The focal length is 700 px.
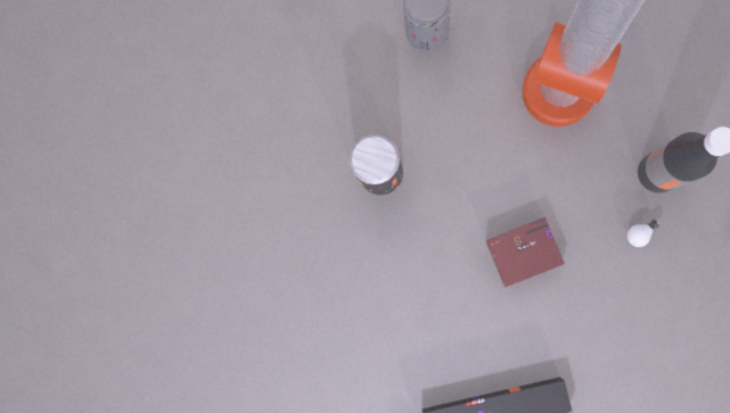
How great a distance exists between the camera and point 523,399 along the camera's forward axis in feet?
3.078

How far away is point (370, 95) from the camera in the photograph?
1043 millimetres

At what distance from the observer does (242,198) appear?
1.045 meters

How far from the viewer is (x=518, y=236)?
3.179ft

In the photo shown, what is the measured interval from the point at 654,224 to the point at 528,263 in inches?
7.31

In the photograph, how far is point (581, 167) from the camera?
1.000 meters

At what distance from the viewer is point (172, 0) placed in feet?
3.581

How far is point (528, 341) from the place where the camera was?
0.980m

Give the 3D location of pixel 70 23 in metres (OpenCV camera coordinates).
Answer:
(-0.460, -0.286, 1.104)

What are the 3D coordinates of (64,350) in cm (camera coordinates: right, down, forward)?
(-43.8, 21.1, 104.6)

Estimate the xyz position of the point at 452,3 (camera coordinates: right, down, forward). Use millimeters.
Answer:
(133, -309, 1046)

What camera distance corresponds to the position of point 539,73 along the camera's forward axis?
0.862 meters

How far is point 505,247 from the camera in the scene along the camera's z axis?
969mm

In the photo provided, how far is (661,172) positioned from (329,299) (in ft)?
1.608
